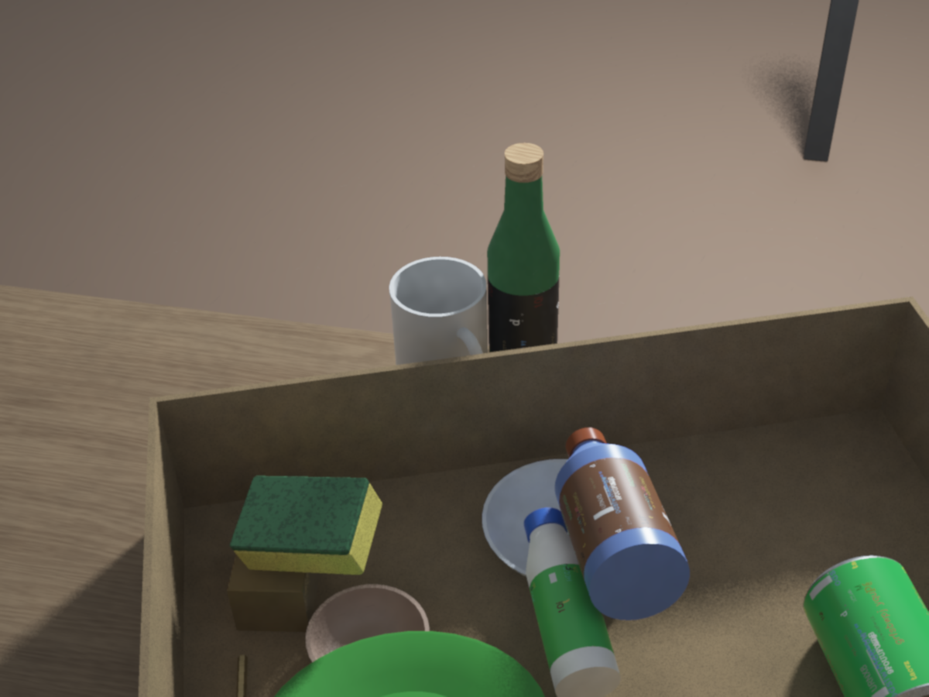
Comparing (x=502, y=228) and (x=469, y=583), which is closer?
(x=469, y=583)

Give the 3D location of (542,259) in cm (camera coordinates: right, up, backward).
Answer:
(6.2, 7.1, -98.3)

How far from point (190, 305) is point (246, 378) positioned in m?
1.474

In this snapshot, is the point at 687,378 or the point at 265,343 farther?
the point at 265,343

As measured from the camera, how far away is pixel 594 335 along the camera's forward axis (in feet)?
7.930

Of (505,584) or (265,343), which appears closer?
(505,584)

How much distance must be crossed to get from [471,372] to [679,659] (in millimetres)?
260

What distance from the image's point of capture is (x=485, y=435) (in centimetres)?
98.7

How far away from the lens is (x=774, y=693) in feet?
2.748

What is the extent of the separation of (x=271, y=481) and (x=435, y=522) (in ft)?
0.498

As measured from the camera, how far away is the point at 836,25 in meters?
2.655

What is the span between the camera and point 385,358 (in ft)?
3.669

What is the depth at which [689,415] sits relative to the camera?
1.012 meters

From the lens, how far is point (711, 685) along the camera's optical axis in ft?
2.768

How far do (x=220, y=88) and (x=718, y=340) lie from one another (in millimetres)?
2506

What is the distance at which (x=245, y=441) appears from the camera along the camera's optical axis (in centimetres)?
94.6

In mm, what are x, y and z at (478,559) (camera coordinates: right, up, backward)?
(10, -161, -934)
